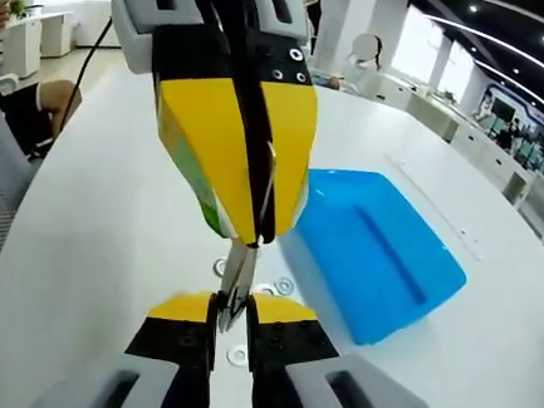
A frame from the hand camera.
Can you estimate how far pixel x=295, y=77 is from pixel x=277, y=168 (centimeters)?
3.3

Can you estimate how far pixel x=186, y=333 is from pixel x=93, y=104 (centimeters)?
41.1

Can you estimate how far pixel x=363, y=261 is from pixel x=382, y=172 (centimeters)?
24.2

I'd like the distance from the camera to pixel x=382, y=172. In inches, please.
17.4

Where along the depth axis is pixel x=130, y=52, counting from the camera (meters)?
0.062

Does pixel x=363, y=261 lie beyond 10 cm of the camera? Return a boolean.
True

